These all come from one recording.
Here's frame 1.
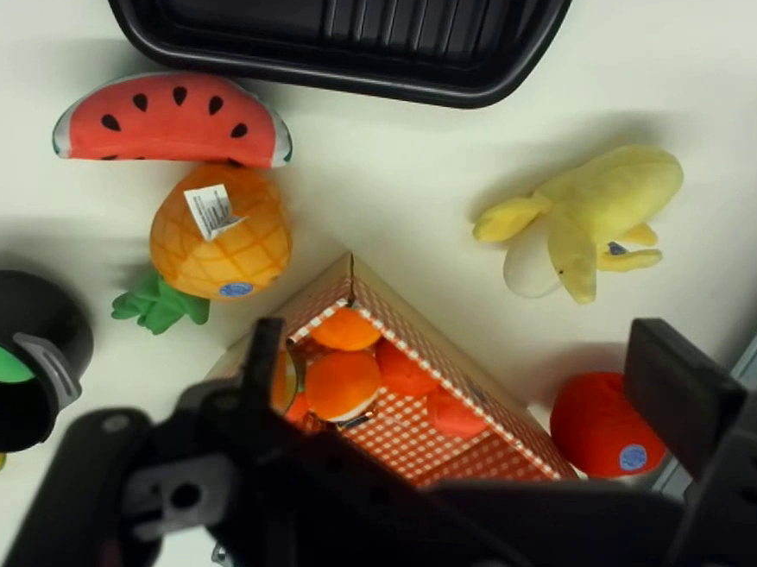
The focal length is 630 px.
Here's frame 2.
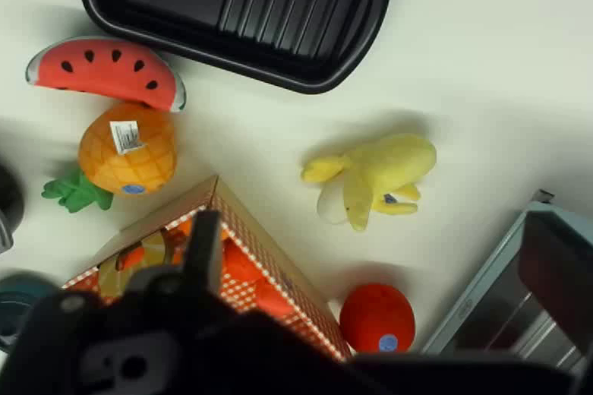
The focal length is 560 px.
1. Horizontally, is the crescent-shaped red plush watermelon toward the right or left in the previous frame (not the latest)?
left
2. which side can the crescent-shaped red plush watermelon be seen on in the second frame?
left
